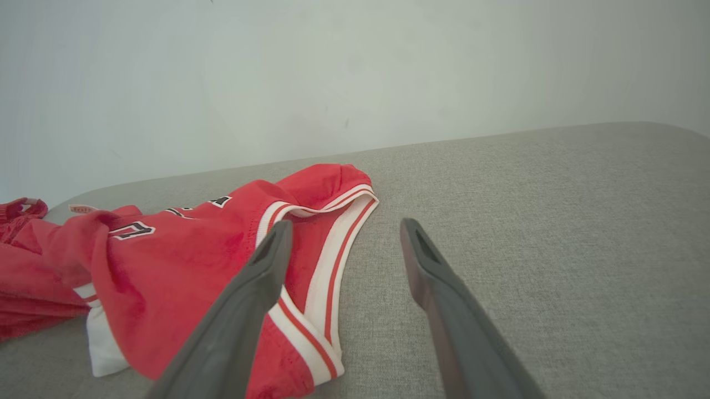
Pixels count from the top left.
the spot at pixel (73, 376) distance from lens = 7 in.
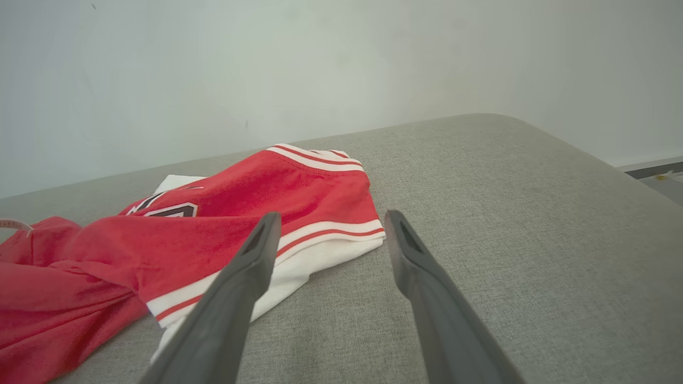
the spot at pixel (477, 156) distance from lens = 12 in.
